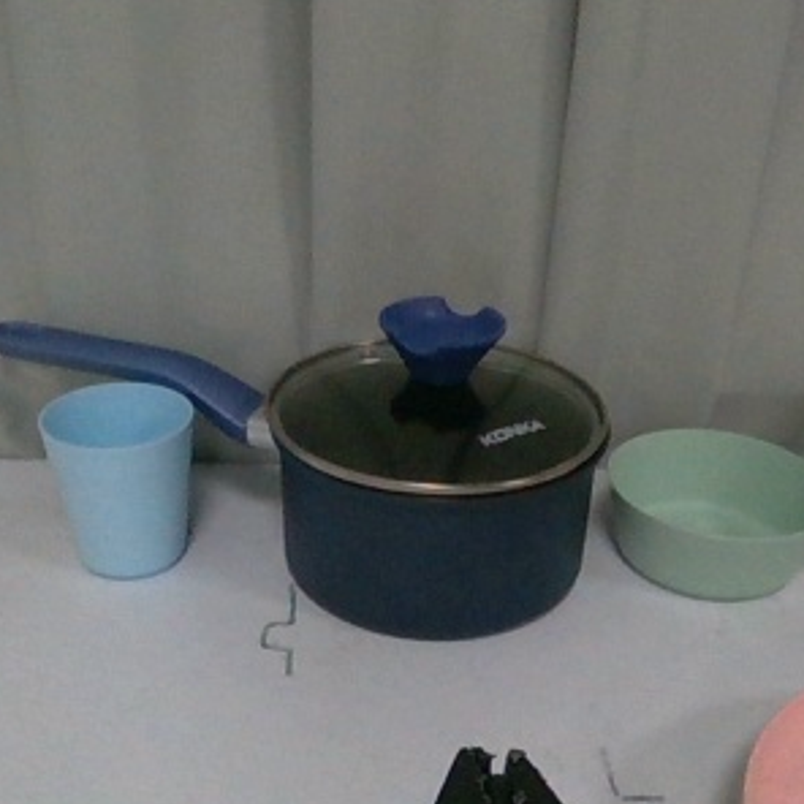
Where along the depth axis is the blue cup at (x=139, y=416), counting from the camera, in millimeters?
572 millimeters
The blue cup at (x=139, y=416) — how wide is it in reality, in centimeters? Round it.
6 centimeters
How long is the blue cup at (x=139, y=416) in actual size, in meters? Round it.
0.10 meters
